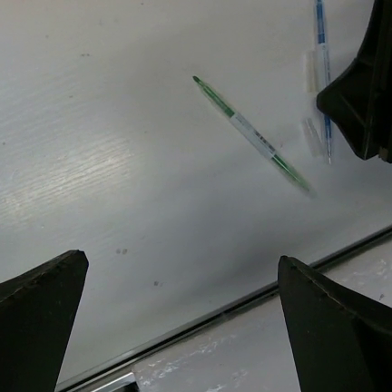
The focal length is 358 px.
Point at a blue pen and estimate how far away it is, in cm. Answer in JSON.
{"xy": [322, 56], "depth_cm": 30.3}
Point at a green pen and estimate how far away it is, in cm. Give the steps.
Position in the image: (253, 136)
Endpoints: (195, 76), (309, 194)
Apparent size = √((309 − 195)² + (194 − 76)²) = 164 px
Physical size ≈ 14.0 cm
Depth = focal length × physical size ÷ apparent size = 358 × 14.0 ÷ 164 = 30.6 cm
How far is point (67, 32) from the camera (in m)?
0.276
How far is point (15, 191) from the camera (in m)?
0.284
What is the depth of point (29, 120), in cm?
27.9
